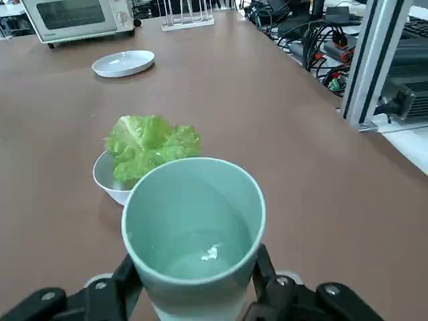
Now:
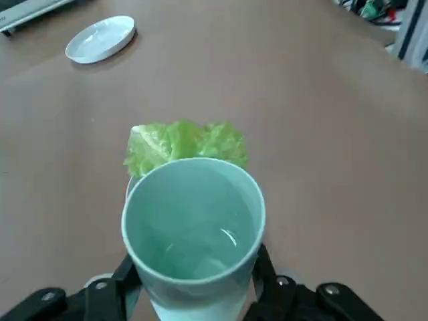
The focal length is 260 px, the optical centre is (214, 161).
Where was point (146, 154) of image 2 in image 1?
[124, 137]
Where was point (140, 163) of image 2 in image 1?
[117, 141]
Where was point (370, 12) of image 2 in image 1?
[335, 86]
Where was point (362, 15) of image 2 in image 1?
[329, 87]
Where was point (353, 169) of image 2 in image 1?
[282, 183]
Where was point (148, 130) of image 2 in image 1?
[131, 120]
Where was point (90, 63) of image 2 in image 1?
[109, 77]
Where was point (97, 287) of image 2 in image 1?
on the gripper
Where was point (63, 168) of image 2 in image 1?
[56, 144]
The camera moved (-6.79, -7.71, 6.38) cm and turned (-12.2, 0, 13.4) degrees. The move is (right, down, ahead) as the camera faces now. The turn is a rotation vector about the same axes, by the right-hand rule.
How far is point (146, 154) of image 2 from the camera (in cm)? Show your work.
Match in image 1: (124, 137)
Lens distortion: small
Corrected for the turn = (124, 137) rotated by (12.2, 0, -13.4) degrees = (111, 103)
Shift in y = 103 - 154 = -51 px
Pixels from centre = 103 - 161 = -58 px
Depth = (focal length · move down - pixels from centre · move ahead) / shift = (260 · (-7.71) - (-58) · 6.38) / (-51) = (-2004.6 - (-370.04)) / (-51) = -1634.56 / (-51) = 32.1 cm
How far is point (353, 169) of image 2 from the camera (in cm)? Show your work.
Match in image 1: (282, 183)
Lens distortion: small
Corrected for the turn = (282, 183) rotated by (12.2, 0, -13.4) degrees = (280, 111)
Shift in x = 280 - 353 = -73 px
Pixels from centre = 280 - 214 = 66 px
Depth = (focal length · move right - pixels from centre · move ahead) / shift = (260 · (-6.79) - 66 · 6.38) / (-73) = (-1765.4 - 421.08) / (-73) = -2186.48 / (-73) = 30.0 cm
